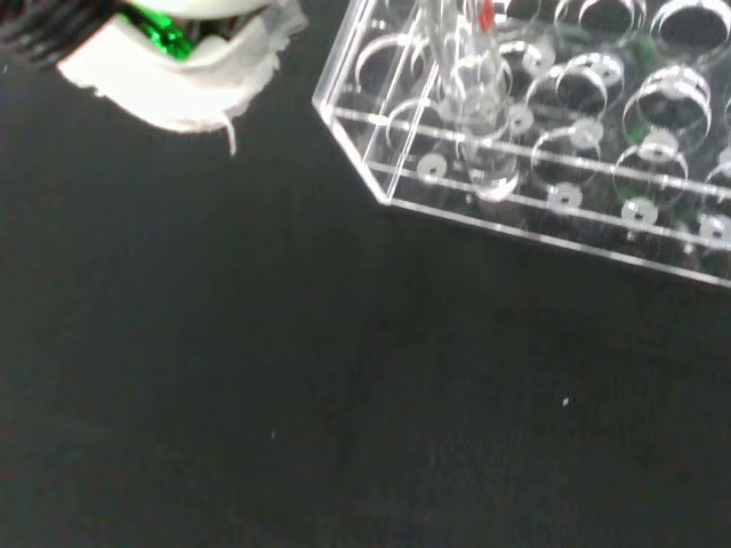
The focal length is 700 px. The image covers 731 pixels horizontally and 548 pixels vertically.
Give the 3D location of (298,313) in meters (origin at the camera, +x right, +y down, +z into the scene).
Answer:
(-0.026, 0.014, 0.253)

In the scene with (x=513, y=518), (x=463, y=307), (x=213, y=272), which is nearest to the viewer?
(x=513, y=518)

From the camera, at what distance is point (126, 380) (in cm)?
26.5

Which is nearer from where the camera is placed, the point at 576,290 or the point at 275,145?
the point at 576,290

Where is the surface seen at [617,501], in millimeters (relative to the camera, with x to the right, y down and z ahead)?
(74, 68, 211)

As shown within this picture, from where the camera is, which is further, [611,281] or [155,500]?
[155,500]

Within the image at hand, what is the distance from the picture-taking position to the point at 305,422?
0.795 ft

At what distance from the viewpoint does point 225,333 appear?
0.26 meters

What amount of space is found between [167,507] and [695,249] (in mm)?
197

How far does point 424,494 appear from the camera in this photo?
226 mm

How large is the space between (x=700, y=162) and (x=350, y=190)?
0.391 feet

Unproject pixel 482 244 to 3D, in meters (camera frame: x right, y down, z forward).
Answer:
(0.040, -0.011, 0.242)

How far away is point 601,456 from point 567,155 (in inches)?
3.94

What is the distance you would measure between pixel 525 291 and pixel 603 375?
0.04m

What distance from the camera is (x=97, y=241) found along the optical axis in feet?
0.93

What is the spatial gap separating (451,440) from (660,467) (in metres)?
0.06

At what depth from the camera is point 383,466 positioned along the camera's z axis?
0.23 metres

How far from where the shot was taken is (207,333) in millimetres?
261

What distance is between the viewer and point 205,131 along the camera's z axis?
0.935 feet

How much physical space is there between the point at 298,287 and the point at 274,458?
0.201 feet

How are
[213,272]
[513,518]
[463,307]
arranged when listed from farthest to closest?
[213,272] > [463,307] > [513,518]

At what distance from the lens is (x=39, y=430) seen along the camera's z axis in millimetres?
269

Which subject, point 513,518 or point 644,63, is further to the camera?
point 644,63
